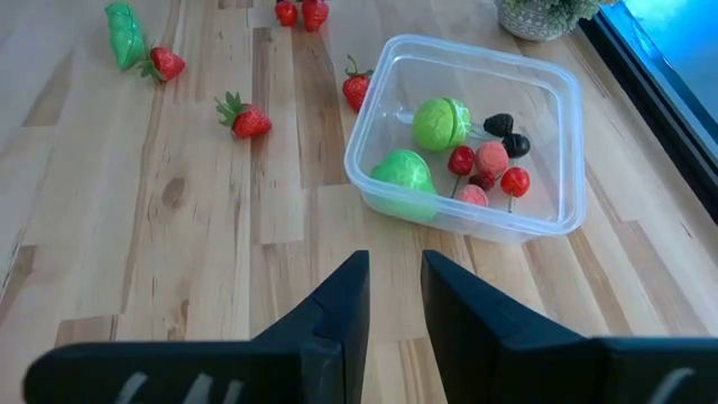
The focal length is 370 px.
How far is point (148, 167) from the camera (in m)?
0.31
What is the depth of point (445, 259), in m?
0.10
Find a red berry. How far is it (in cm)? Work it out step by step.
Pixel: (514, 180)
Edge pixels: (515, 167), (515, 196)
Apparent span = 196 - 167 = 29 px
True span: about 2.5 cm
Depth = focal length * true span / apparent span = 370 * 2.5 / 29 = 31.9 cm
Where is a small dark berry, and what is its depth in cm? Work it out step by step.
Pixel: (499, 124)
Edge pixels: (484, 125), (513, 125)
Apparent span = 513 - 484 = 29 px
True span: about 2.6 cm
Depth = focal length * true span / apparent span = 370 * 2.6 / 29 = 33.2 cm
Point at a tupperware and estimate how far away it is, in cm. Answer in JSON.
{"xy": [430, 67], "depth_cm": 35.5}
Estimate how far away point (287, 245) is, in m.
0.29
